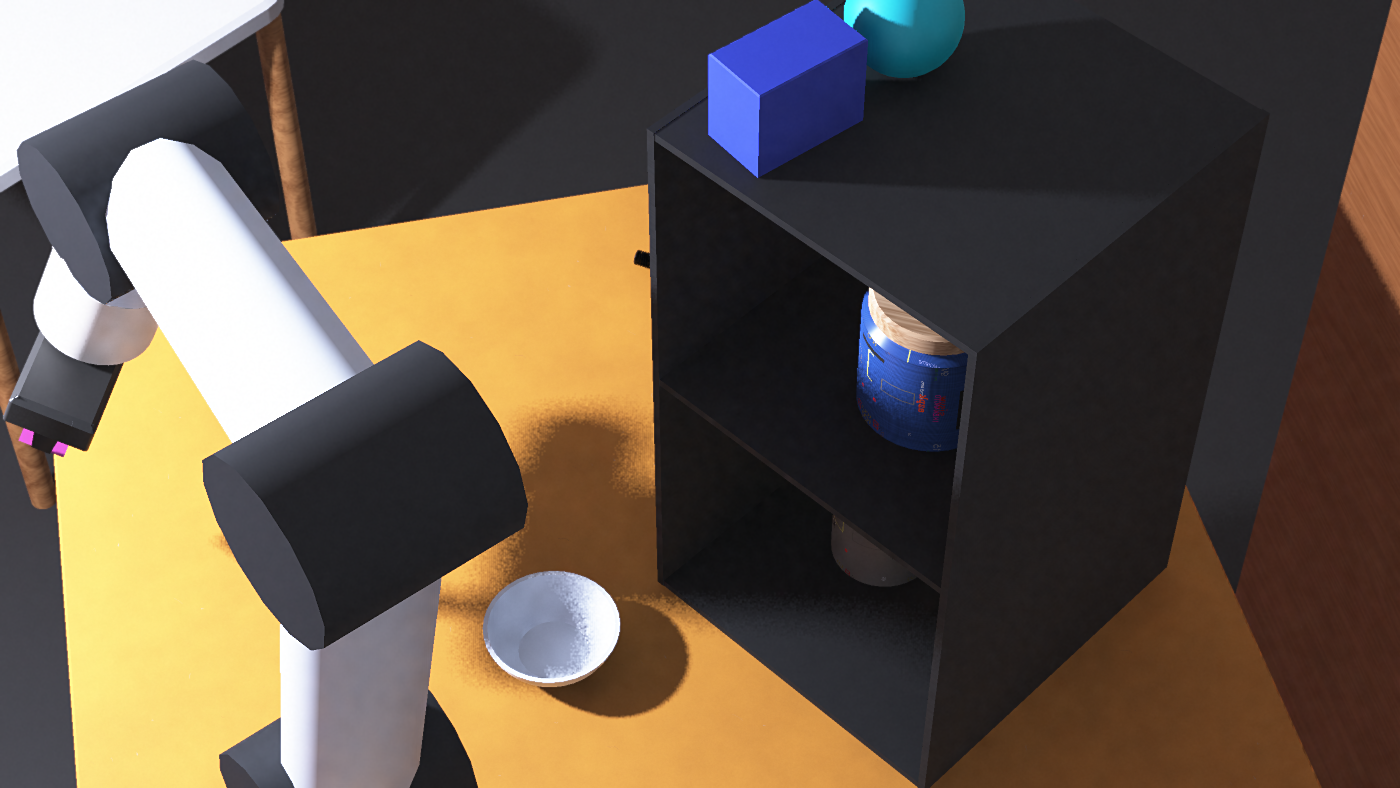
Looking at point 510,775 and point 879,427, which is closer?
point 879,427

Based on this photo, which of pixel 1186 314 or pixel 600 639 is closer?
pixel 1186 314

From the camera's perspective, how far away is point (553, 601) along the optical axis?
166.6 centimetres

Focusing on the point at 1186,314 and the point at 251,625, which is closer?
the point at 1186,314

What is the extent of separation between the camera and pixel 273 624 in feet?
5.478

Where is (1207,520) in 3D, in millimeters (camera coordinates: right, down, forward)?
(532, 133, 2648)

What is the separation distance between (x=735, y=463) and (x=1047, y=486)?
0.282 m

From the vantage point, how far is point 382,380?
1.144m

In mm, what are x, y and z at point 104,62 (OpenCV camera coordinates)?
(-574, -320, 2434)

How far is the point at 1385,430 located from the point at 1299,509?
0.782 ft

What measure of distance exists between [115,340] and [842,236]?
0.463m

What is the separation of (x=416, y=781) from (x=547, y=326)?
1.640 ft

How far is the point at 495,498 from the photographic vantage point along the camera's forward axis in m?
1.144

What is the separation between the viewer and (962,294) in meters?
1.300

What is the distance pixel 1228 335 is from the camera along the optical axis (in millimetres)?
2820

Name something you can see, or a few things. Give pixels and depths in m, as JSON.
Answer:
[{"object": "bowl", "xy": [551, 628], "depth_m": 1.662}]

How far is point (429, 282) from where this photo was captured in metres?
1.874

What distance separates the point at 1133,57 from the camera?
142.0 cm
